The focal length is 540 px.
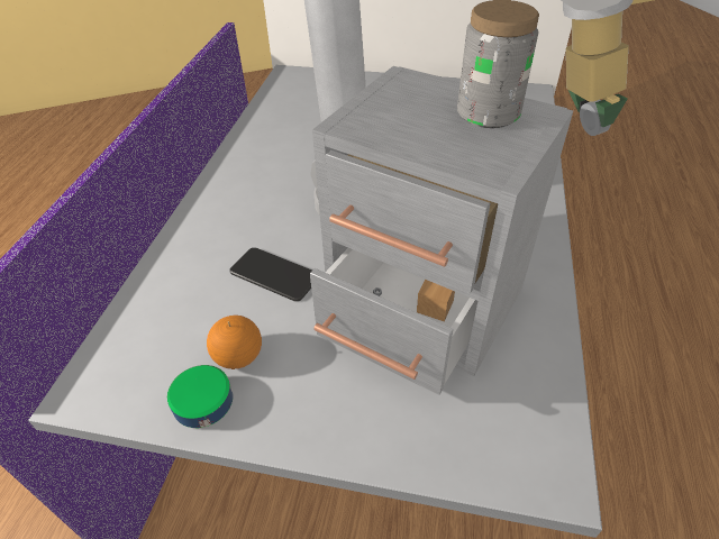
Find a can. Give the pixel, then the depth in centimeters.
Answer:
[200, 396], 73.3 centimeters

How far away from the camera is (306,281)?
3.019 ft

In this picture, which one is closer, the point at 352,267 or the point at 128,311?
the point at 352,267

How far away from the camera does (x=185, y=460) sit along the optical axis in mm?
1475

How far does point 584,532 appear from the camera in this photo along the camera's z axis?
2.142 feet

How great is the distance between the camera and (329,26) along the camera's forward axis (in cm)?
79.7

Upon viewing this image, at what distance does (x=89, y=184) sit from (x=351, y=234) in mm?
564

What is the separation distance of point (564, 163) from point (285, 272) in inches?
74.94

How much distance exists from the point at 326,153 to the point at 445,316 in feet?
1.051

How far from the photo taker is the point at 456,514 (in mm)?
1361

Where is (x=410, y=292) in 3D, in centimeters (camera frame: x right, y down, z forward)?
(8.4, 3.8, 88.1)

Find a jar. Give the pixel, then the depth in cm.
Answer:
[497, 62], 58.6 cm

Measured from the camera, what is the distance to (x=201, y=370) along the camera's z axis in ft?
2.506

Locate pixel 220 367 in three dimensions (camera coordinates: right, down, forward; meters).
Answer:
(-0.209, 0.148, 0.808)

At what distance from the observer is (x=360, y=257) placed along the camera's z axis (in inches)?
32.81

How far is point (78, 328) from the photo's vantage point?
1.007 m

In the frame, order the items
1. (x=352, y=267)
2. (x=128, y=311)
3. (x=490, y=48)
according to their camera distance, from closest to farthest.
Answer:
(x=490, y=48)
(x=352, y=267)
(x=128, y=311)

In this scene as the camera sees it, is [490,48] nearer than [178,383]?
Yes

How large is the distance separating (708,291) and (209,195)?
5.664ft

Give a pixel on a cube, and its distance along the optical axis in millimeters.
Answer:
[435,300], 813 millimeters
